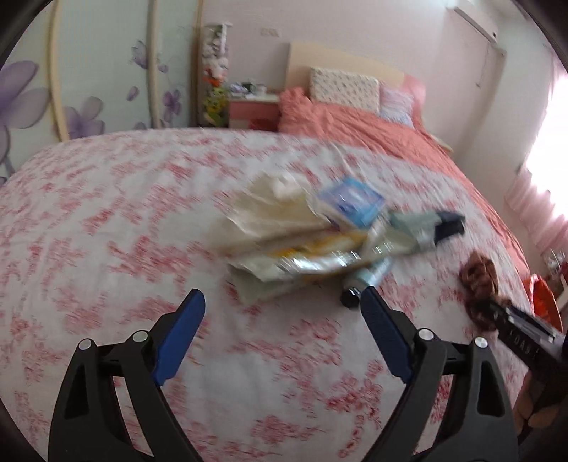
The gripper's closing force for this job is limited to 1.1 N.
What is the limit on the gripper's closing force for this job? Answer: The closing force is limited to 1.1 N.
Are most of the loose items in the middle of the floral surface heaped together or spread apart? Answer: Most of them are heaped together in a pile.
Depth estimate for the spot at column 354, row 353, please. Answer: 13.1cm.
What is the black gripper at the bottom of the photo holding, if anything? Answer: The gripper isn't holding anything.
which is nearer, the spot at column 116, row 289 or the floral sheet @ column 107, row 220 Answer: The spot at column 116, row 289.
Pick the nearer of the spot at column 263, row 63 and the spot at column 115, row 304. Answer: The spot at column 115, row 304.
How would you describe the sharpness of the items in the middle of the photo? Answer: Soft and somewhat blurry
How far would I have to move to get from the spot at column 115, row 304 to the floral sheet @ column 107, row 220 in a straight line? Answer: 10.4cm.
